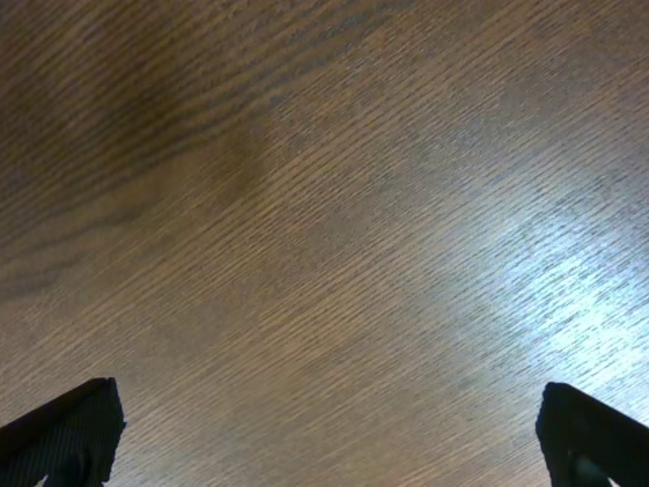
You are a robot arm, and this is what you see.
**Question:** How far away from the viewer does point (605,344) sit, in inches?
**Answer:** 8.0 inches

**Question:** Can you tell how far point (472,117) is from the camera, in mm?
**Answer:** 175 millimeters

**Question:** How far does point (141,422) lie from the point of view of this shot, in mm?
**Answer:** 209 millimeters

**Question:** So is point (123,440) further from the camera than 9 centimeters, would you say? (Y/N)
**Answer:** Y

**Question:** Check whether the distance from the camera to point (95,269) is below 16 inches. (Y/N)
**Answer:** Y

